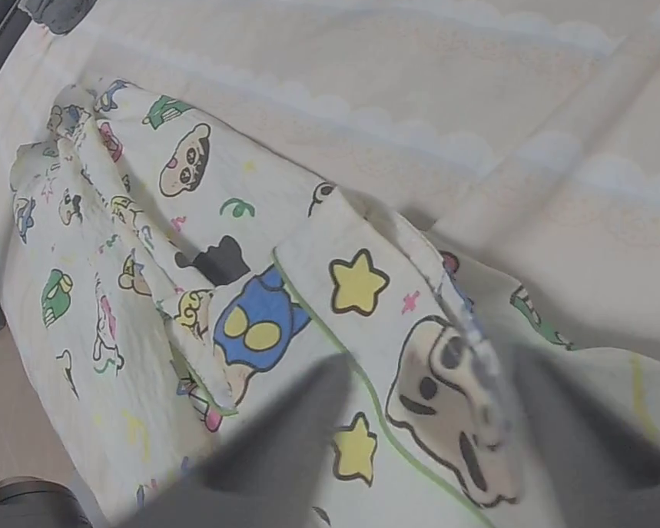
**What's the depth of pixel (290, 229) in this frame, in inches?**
about 8.0 inches

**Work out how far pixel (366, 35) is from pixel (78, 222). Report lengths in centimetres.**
about 25.0 centimetres

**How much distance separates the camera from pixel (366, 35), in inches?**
about 8.1 inches

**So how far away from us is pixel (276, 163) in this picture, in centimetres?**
about 21.8 centimetres

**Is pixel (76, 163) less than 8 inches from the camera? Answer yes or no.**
no

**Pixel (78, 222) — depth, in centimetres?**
about 28.9 centimetres

